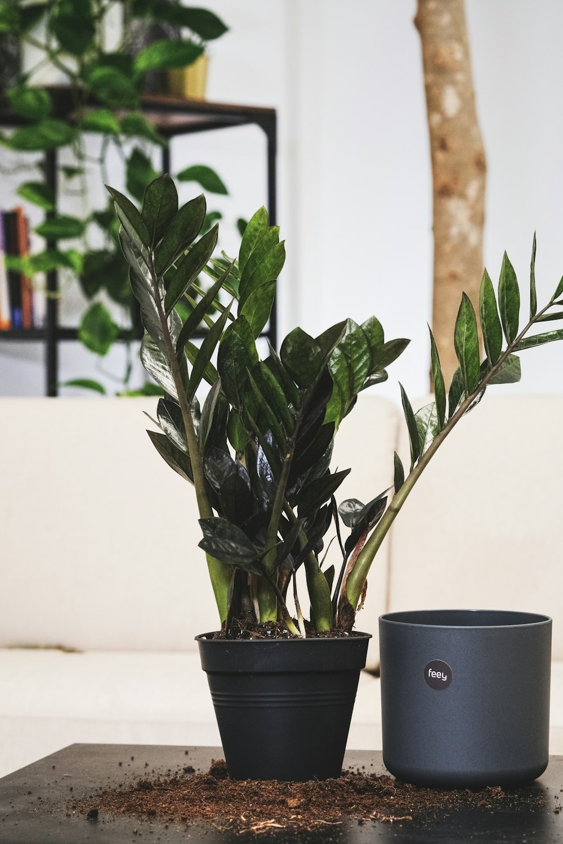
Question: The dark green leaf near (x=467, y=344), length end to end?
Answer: 0.3 ft

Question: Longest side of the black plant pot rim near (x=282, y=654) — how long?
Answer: 0.5 ft

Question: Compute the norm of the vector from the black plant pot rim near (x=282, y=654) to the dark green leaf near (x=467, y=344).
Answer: 1.2 ft

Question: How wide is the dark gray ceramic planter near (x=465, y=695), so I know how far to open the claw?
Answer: 0.6 ft

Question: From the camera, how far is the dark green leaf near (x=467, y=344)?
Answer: 4.8 ft

